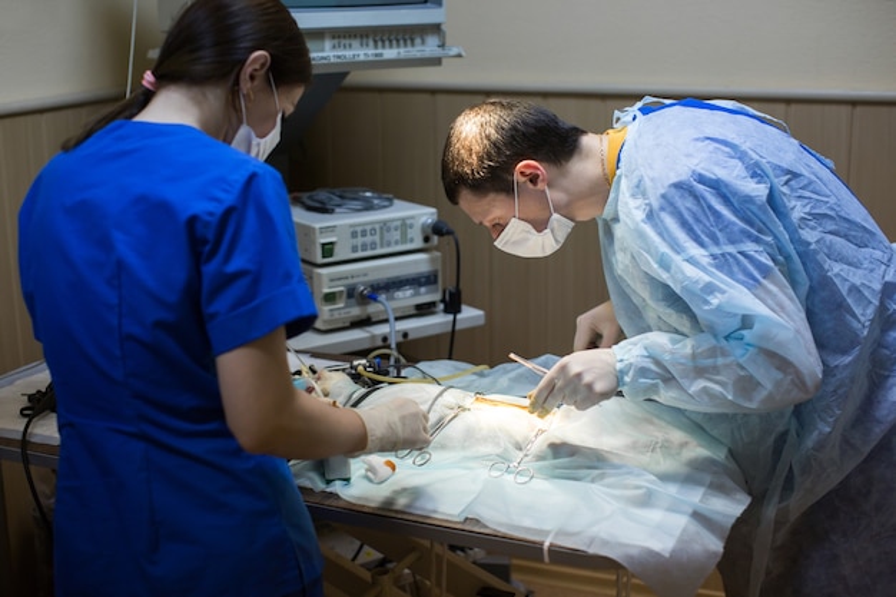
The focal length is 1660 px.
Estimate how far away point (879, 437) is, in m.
2.95
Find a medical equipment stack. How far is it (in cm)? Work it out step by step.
Location: (367, 255)
Edges: (292, 208), (440, 302)
Span in pixels = √((440 − 292)² + (302 − 208)²) = 175 px
Actual span ≈ 42.2 cm
Depth = focal length × actual span / span in pixels = 1660 × 42.2 / 175 = 400.3 cm
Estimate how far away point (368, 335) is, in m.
3.94
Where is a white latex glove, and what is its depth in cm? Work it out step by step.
Location: (577, 381)
Edges: (530, 404), (614, 362)
Span in pixels = √((614 − 530)² + (404 − 362)²) = 94 px
Actual span ≈ 16.4 cm
Depth = focal length × actual span / span in pixels = 1660 × 16.4 / 94 = 289.6 cm
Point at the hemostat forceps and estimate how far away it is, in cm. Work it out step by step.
Location: (437, 430)
Edges: (411, 461), (463, 405)
Span in pixels = √((463 − 411)² + (461 − 405)²) = 76 px
Actual span ≈ 13.7 cm
Depth = focal length × actual span / span in pixels = 1660 × 13.7 / 76 = 299.2 cm
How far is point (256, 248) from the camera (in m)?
2.41
